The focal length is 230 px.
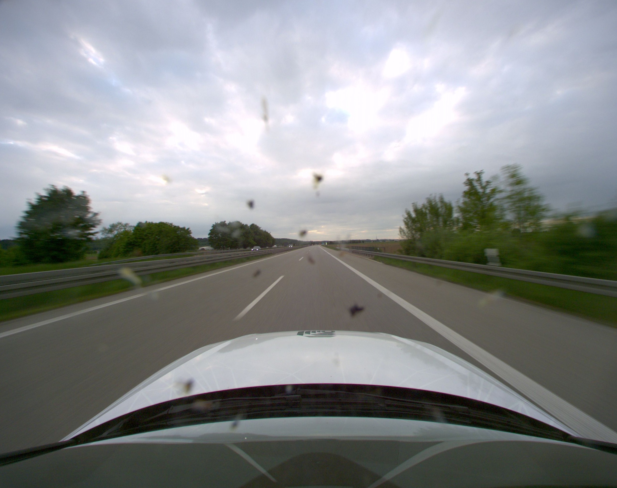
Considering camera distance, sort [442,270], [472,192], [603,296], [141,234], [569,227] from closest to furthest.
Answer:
[603,296] < [569,227] < [442,270] < [472,192] < [141,234]

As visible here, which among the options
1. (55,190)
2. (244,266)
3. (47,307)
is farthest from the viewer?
(55,190)

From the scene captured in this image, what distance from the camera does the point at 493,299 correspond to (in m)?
6.21

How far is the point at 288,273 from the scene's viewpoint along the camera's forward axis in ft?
41.6

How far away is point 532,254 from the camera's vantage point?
9.22 m

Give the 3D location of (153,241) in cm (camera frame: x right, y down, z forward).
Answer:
(-3571, -60, 5436)

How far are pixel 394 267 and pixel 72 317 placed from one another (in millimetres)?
14760

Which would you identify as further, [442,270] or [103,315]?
[442,270]

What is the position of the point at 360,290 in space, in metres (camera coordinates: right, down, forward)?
(1.72, 1.52, 7.65)

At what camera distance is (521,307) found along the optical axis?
17.5 feet

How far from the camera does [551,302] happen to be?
5.30 metres

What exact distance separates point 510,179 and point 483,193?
1488 centimetres

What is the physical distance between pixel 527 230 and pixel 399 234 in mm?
16482

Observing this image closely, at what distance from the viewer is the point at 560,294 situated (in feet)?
17.8

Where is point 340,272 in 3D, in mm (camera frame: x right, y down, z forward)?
(1794, 1536, 12901)

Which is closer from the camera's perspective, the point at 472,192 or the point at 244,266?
the point at 244,266

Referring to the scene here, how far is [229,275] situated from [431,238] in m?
14.1

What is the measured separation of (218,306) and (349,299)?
3.43 m

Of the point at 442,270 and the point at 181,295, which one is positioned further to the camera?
the point at 442,270

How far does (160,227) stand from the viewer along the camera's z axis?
56.2m

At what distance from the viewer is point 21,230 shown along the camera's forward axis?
87.0ft

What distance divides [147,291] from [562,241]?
14.2 meters

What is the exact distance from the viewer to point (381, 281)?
9.36 m
